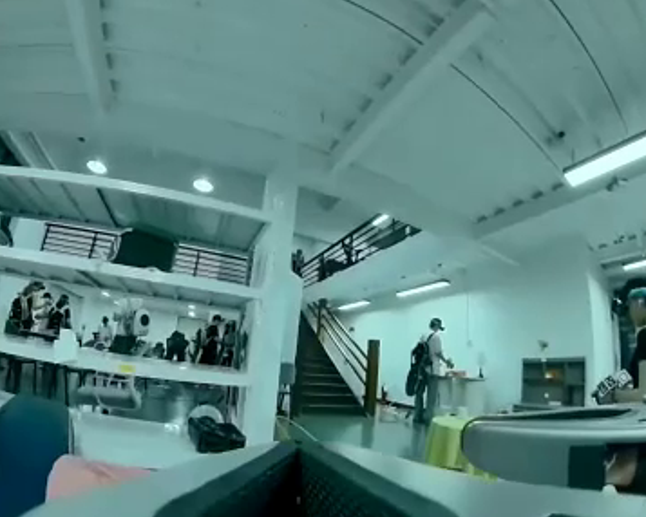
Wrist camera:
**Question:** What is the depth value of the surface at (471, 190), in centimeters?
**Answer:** 257.6 centimeters

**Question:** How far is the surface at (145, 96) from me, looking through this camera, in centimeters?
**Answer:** 168.0 centimeters

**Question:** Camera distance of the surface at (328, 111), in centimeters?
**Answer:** 190.4 centimeters

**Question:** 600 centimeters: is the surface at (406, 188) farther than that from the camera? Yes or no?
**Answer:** no

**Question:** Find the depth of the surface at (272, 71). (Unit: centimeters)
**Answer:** 161.1 centimeters

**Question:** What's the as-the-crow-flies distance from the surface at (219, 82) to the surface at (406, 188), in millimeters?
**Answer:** 1857 millimeters

